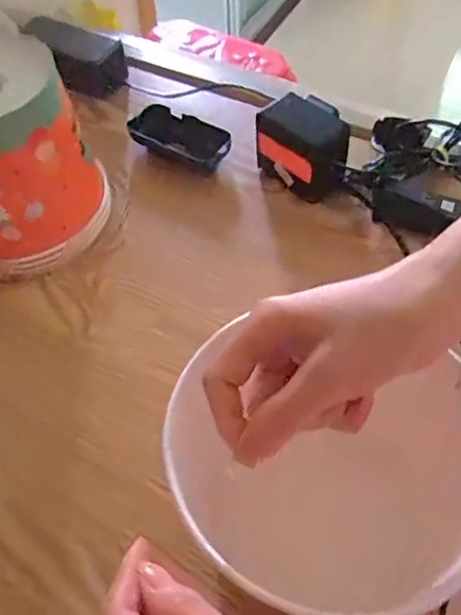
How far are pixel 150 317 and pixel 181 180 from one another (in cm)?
15.5

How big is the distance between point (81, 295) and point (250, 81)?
1.208 feet

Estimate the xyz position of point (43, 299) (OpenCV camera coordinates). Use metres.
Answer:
(-0.161, -0.008, 0.506)

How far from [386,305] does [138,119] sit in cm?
44.3

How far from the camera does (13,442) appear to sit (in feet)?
1.437

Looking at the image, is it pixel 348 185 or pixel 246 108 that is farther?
pixel 246 108

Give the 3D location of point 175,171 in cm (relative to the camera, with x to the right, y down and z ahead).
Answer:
(-5.5, -13.5, 58.7)

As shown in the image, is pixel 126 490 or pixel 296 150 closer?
pixel 126 490

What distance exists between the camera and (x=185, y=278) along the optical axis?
20.83 inches

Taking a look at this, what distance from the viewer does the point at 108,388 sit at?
46.6 cm

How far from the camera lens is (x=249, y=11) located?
2.405 meters

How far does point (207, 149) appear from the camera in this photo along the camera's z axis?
59.6cm

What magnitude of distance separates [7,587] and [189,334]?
220 mm

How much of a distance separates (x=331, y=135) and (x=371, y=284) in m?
0.309

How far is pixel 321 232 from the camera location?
559 mm

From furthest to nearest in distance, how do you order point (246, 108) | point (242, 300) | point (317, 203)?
point (246, 108) → point (317, 203) → point (242, 300)

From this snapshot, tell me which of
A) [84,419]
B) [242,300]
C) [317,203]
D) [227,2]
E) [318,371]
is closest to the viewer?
[318,371]

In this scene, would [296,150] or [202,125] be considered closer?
[296,150]

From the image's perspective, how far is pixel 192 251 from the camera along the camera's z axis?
54.4cm

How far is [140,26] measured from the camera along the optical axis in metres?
1.480

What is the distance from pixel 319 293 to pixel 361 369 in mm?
38

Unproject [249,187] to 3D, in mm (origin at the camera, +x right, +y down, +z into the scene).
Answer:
(18, -117, 582)

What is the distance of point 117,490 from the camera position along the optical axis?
42.4 centimetres
